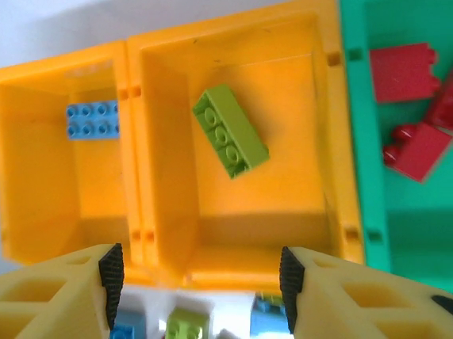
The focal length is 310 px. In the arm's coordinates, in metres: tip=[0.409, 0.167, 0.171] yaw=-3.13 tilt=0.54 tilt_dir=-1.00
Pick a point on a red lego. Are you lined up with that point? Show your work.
Red lego: pixel (402, 78)
Where the gripper would land: (261, 188)
Offset right in the picture: about 0.086 m
Offset up in the picture: about 0.075 m
Picture right, in the arm's axes = (cos(yaw), sin(yaw)) = (cos(-3.13), sin(-3.13)) = (-1.000, -0.012)
Picture up, in the arm's axes = (-sin(yaw), cos(yaw)) = (0.012, -1.000)
Move = offset right * picture right + offset up * picture up = 0.086 * (-1.000, -0.012) + 0.075 * (0.012, -1.000) = (-0.085, -0.076) m
New position = tip + move = (0.409, 0.167) + (-0.085, -0.076) = (0.324, 0.091) m
Distance to move = sqrt((-0.085)^2 + (-0.076)^2) = 0.114 m
Lined up (within 0.02 m)? 0.114 >= 0.02, so no
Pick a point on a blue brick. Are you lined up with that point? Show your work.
Blue brick: pixel (90, 120)
Where the gripper would land: (261, 188)
Offset right in the picture: about -0.144 m
Offset up in the picture: about 0.056 m
Picture right, in the arm's axes = (cos(yaw), sin(yaw)) = (cos(-3.13), sin(-3.13)) = (-1.000, -0.012)
Picture up, in the arm's axes = (-sin(yaw), cos(yaw)) = (0.012, -1.000)
Move = offset right * picture right + offset up * picture up = -0.144 * (-1.000, -0.012) + 0.056 * (0.012, -1.000) = (0.145, -0.054) m
New position = tip + move = (0.409, 0.167) + (0.145, -0.054) = (0.554, 0.113) m
Distance to move = sqrt(0.145^2 + (-0.054)^2) = 0.155 m
Lined up (within 0.02 m)? 0.155 >= 0.02, so no
